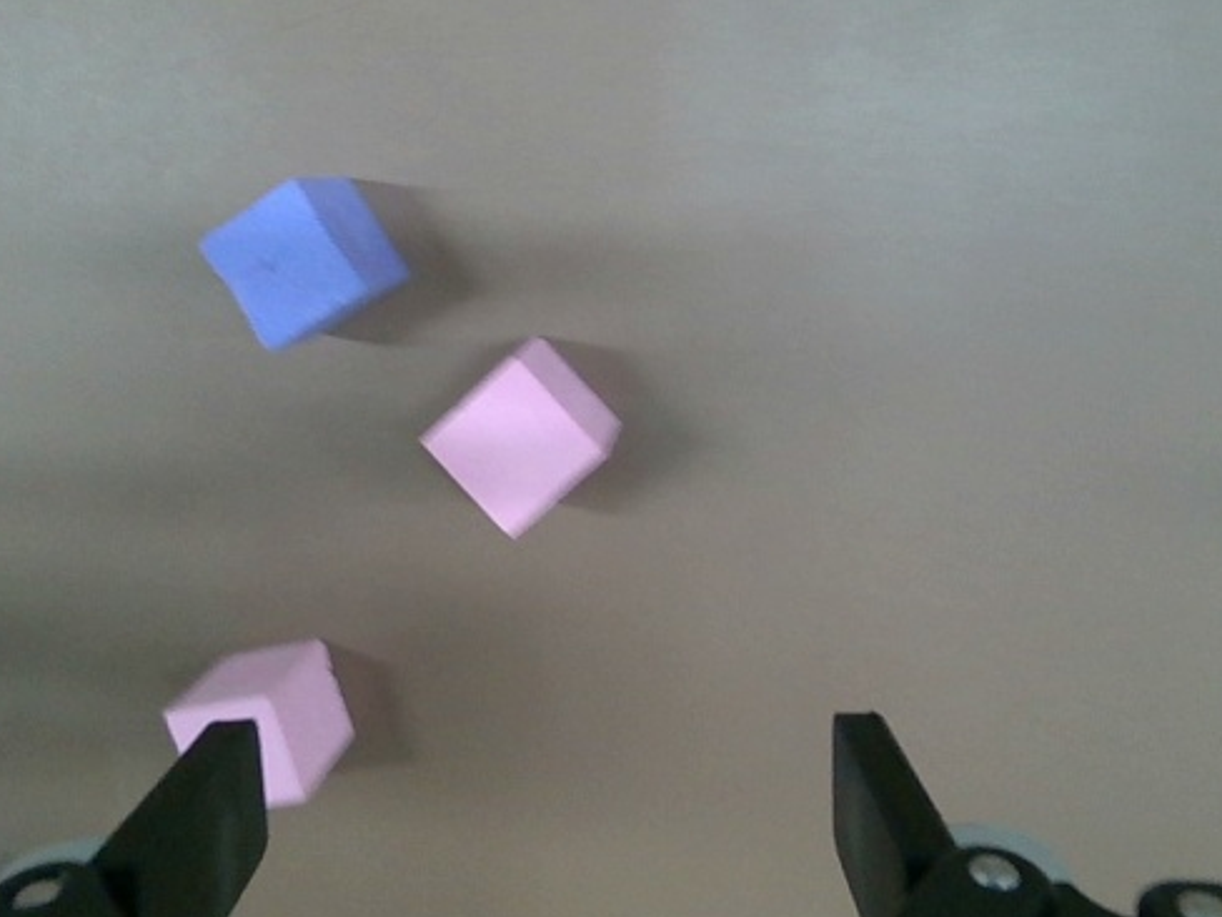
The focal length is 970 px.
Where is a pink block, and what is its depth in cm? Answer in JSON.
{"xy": [534, 432], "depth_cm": 43.3}
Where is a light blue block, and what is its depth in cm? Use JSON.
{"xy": [304, 256], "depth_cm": 42.6}
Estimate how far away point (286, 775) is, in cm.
48.1
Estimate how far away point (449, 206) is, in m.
0.477
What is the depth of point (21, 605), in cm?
55.7
